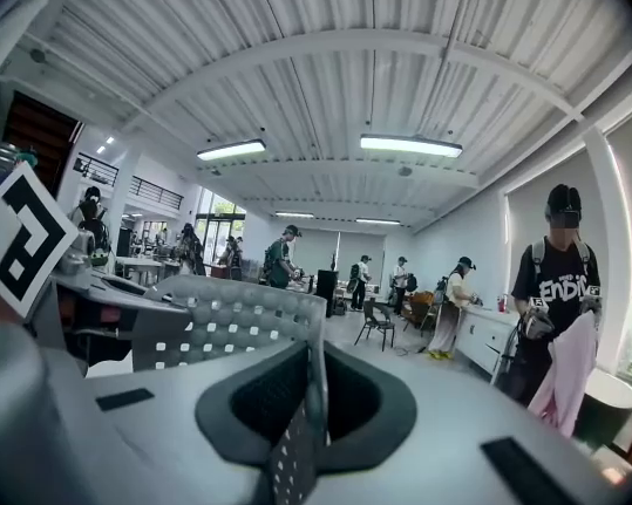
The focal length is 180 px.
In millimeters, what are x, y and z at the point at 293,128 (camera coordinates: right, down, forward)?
(-294, -1675, 2085)

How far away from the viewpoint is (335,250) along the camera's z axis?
16.232 feet

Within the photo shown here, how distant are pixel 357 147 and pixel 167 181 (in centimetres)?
631.9

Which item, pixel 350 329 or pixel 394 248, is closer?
pixel 350 329

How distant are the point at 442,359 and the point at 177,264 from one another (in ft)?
15.801

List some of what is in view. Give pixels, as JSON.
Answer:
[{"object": "mat", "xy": [225, 325]}]

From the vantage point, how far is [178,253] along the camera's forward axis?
2.936m

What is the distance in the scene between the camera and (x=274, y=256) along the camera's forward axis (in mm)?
2473

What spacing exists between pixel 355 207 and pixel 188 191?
5326 millimetres

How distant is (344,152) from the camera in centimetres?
252.5

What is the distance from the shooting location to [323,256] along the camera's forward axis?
4.970 m

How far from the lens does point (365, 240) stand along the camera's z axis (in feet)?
16.082

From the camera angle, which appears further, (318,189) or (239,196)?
(239,196)

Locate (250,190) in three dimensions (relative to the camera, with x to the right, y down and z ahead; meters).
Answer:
(-1.705, -1.622, 4.298)

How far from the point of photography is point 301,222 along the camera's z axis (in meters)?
5.022

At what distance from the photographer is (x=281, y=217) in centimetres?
501.1

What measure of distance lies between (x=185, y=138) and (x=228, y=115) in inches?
40.69

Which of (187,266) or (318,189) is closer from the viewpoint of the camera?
(187,266)
